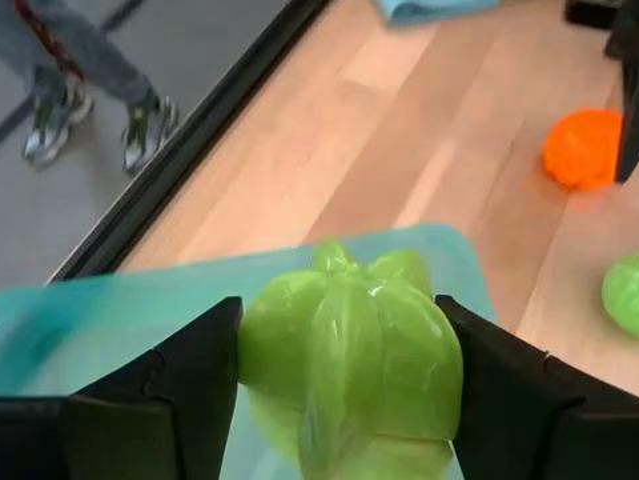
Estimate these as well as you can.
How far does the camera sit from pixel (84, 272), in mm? roughly 260 millimetres
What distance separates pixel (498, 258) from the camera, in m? roughly 0.278 metres
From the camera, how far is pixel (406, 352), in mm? roughly 83 millimetres
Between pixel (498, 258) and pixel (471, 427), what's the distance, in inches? roughly 8.5 inches
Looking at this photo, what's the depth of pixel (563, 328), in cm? roughly 25.8 centimetres
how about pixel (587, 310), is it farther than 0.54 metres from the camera no
